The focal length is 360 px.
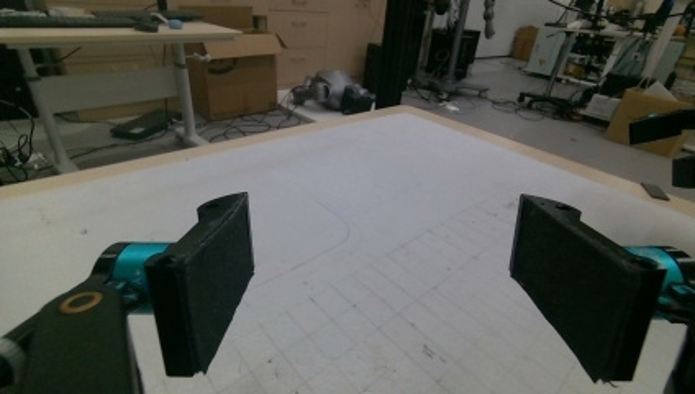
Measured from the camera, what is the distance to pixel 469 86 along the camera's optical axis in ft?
11.377

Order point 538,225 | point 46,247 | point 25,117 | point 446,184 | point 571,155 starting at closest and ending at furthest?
point 538,225
point 46,247
point 446,184
point 25,117
point 571,155

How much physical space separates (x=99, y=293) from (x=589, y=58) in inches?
172.44

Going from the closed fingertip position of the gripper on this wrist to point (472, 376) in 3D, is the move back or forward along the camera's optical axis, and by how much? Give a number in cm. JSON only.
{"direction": "forward", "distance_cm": 9.4}

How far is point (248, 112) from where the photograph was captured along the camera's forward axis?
2.486m

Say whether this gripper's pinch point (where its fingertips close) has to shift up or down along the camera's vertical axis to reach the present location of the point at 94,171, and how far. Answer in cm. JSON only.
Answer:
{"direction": "up", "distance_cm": 3.5}

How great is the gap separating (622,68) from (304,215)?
13.020 feet

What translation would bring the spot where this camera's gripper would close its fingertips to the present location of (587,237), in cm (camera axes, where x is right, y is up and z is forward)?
(4.0, -0.1, -4.0)

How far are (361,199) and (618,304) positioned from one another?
0.313 meters

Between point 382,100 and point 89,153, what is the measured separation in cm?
150.6

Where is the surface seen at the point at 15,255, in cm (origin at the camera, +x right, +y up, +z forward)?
(-24.8, -4.3, 26.4)

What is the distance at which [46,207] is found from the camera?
12.53 inches

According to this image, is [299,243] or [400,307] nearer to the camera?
[400,307]

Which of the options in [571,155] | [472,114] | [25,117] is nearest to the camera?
[25,117]

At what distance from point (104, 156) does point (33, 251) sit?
1823 mm

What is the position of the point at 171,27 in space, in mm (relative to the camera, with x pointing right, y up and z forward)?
(-706, 679, 1413)

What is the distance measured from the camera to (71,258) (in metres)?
0.265

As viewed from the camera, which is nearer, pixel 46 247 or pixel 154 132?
pixel 46 247

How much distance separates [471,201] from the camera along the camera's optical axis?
15.29 inches

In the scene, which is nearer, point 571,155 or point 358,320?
point 358,320

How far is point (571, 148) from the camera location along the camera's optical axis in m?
2.457

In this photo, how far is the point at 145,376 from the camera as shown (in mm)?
192

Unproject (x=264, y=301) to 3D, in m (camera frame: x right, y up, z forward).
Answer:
(-0.057, -0.072, 0.245)

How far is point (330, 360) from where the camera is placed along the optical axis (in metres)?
0.210

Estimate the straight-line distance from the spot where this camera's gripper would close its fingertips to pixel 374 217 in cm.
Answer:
23.3

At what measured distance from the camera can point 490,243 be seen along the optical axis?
32.3cm

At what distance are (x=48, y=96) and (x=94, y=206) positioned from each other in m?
1.584
